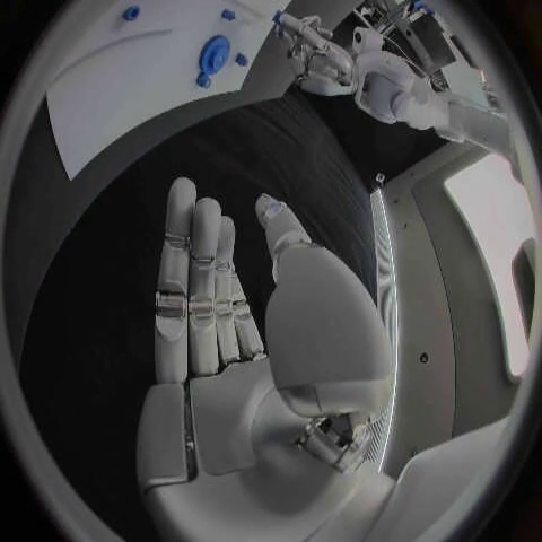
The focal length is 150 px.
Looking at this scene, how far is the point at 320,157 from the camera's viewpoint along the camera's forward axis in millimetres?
1449

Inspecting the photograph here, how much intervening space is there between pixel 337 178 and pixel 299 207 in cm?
94.0

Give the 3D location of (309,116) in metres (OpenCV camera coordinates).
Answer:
(0.604, -1.709, 1.652)

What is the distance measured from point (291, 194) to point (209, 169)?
0.578 metres

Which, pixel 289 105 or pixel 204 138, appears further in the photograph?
pixel 289 105

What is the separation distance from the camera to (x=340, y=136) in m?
2.051

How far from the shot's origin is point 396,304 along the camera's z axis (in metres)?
1.337

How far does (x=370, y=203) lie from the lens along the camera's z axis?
7.569 feet

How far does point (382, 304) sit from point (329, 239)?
1.013 m

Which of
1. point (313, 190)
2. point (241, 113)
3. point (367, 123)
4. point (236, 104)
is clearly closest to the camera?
point (236, 104)

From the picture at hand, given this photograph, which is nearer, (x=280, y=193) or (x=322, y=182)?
(x=280, y=193)

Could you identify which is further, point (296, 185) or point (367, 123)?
point (367, 123)

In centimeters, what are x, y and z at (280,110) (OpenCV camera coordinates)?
(15.1, -135.8, 126.5)

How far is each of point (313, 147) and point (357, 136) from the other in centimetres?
133.3

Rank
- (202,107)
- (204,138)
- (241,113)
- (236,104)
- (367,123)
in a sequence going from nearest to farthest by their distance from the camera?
1. (202,107)
2. (236,104)
3. (204,138)
4. (241,113)
5. (367,123)

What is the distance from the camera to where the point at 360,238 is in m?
1.581

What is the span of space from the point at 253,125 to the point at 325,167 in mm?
902

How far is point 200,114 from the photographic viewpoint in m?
0.247

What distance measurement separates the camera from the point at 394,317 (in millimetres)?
1324

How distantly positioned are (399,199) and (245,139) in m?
2.350

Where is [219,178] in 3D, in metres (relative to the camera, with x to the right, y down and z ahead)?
(-0.243, -0.384, 0.719)

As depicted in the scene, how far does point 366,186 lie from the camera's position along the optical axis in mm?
2385

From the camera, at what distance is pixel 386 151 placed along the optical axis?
5.833ft
